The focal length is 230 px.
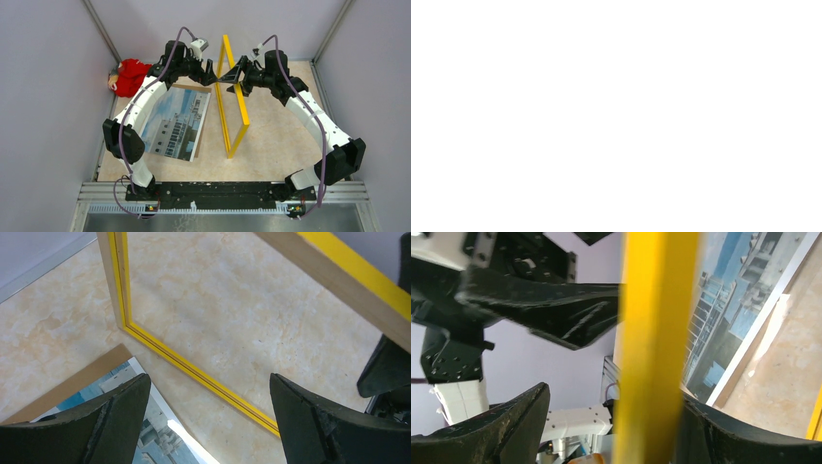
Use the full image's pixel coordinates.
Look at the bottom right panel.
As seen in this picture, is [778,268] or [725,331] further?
[725,331]

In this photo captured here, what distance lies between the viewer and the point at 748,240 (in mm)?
376

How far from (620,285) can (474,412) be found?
303mm

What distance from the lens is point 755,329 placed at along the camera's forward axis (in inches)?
14.89

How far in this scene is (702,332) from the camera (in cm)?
47.3

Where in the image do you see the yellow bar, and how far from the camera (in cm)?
[657, 329], 9.0 cm

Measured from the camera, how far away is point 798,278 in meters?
0.323

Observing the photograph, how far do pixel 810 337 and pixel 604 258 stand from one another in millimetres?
594

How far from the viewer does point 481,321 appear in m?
0.239

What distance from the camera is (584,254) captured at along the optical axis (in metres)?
0.715

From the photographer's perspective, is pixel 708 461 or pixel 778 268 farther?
pixel 778 268

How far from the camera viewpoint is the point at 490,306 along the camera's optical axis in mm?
137

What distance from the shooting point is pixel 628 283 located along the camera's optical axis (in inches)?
3.88

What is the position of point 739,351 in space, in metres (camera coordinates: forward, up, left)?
(0.406, -0.006, -0.214)

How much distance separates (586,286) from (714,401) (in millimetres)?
402

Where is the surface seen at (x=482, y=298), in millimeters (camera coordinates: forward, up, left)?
(127, 28, 75)

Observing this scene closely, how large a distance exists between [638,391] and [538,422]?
2.30 inches

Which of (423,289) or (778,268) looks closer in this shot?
(423,289)
